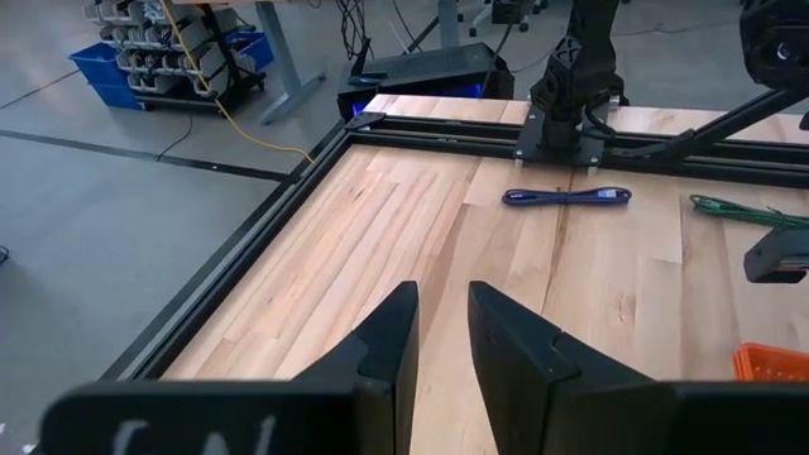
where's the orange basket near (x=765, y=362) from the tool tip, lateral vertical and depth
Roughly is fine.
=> right 0.28 m, down 0.15 m, forward 0.17 m
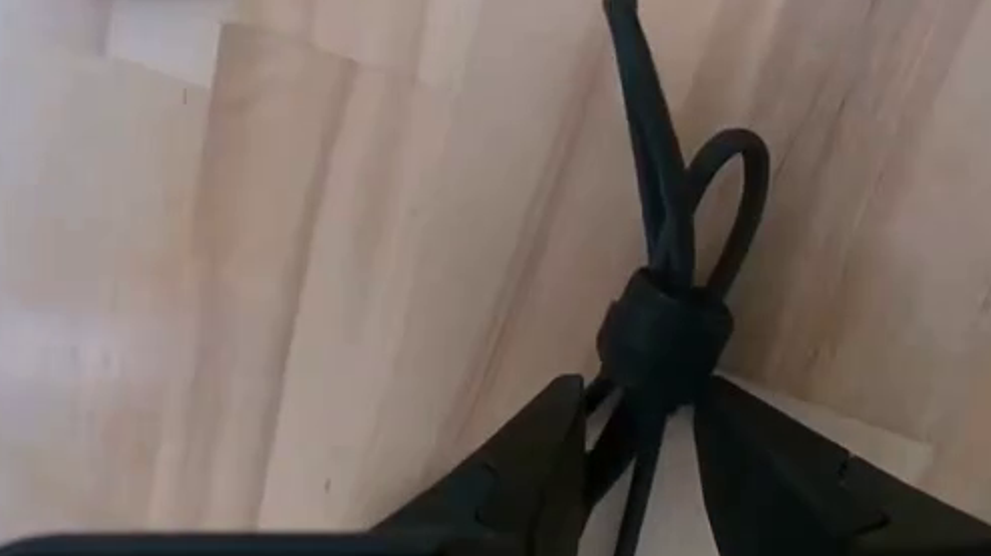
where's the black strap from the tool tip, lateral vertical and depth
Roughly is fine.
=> right 0.00 m, up 0.02 m, back 0.01 m
